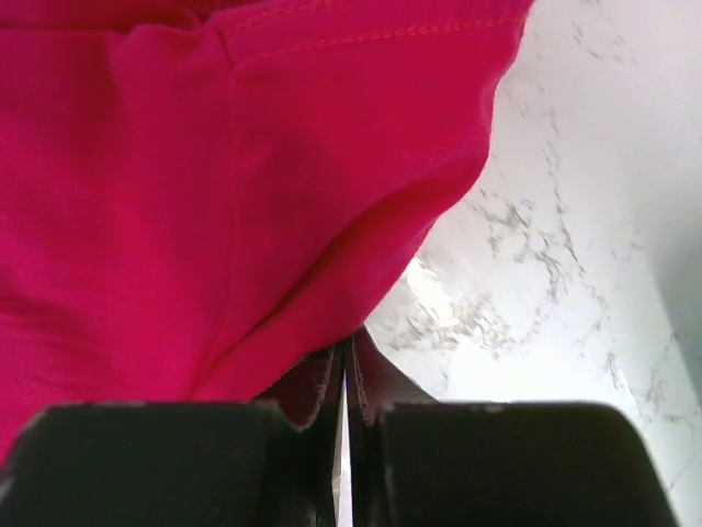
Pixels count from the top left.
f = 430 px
[request] Let me know the depth of point (528, 475). Measure in centimetres.
[reply] It's roughly 3.0 centimetres from the lens.
[request] What's the range from the camera to point (431, 345) (centimetres)?
[reply] It's 16.3 centimetres away.
[request] Is point (194, 284) nearer the camera than point (644, 227), or is it the reverse?
[reply] point (194, 284)
[request] Camera distance of point (371, 224) (centimetres)?
[reply] The camera is 13.2 centimetres from point (371, 224).
[request] Is point (242, 290) more than 30 centimetres from where the picture was taken?
[reply] No.
[request] Next, the distance between point (431, 345) and point (528, 475). Measure in centimetres.
[reply] 13.5 centimetres
[request] What's the distance from my viewpoint to point (461, 225) (centimetres)?
[reply] 14.8 centimetres.
[request] How long would a straight line from point (371, 224) to point (461, 225) be (centimetres)?
[reply] About 3.6 centimetres apart.
